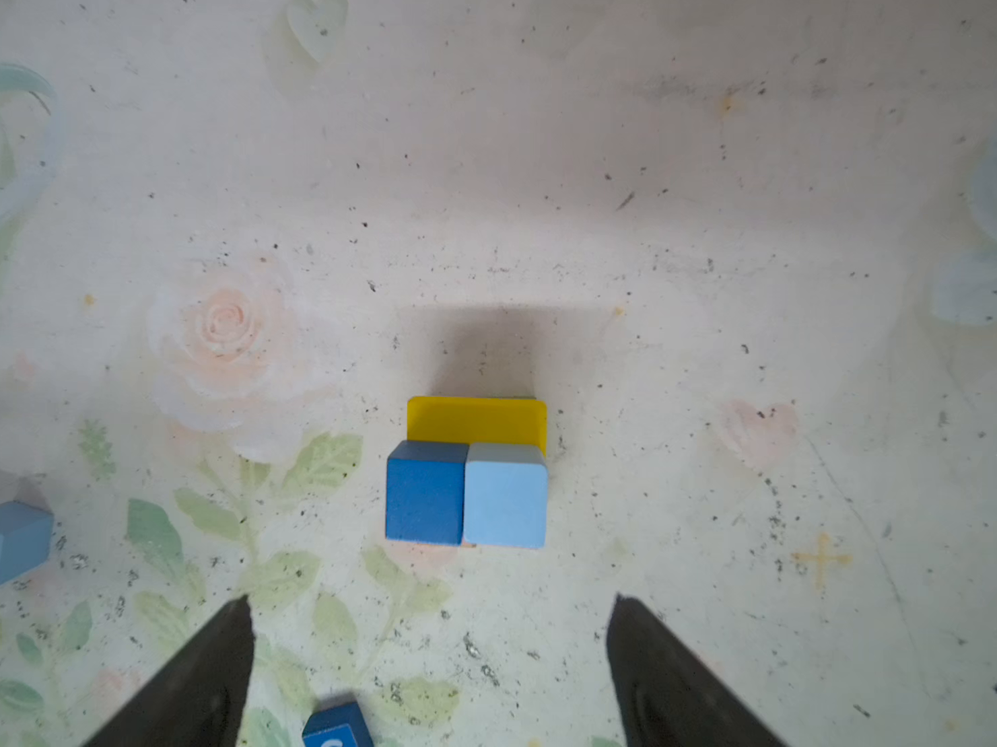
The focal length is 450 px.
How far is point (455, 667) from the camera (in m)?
0.25
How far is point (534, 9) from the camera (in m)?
0.22
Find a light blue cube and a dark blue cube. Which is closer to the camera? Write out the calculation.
Light blue cube: at (1, 543), depth ≈ 25.2 cm
Dark blue cube: at (423, 465), depth ≈ 16.6 cm
Compare the depths: 16.6 < 25.2
Closer: dark blue cube
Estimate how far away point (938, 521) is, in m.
0.21
